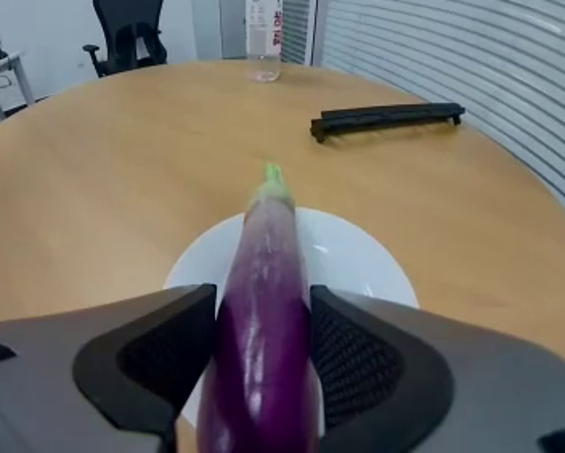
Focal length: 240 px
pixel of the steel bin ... Not in the image.
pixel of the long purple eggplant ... (x=262, y=357)
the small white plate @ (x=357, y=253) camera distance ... 7.1 in.
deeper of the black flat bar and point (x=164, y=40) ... Point (x=164, y=40).
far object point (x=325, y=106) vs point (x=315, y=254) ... Point (x=325, y=106).
